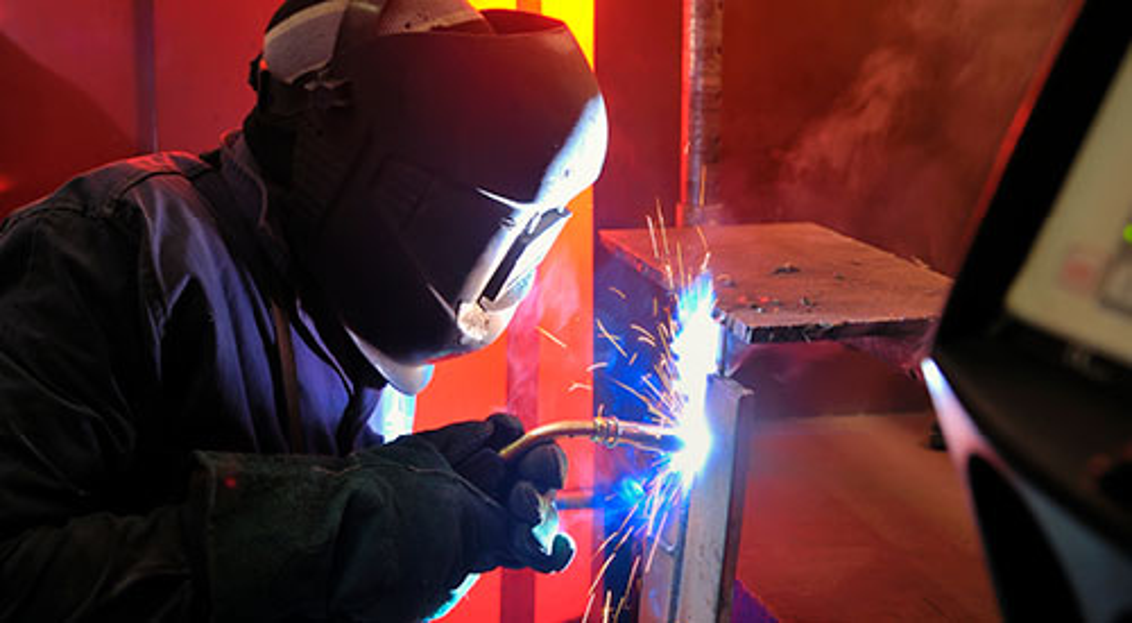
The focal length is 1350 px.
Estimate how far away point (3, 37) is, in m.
1.295
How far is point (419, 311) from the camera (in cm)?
99.4
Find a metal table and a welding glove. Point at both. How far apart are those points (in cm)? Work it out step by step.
Metal table: at (795, 286), depth ≈ 109.0 cm
Welding glove: at (512, 485), depth ≈ 105.4 cm
Gap across the image ≈ 27.5 cm
Depth gap = 109.0 − 105.4 = 3.6 cm
Distance = √(gap across the image² + depth gap²) = √(27.5² + 3.6²) = 27.7 cm
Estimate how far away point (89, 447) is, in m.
0.861
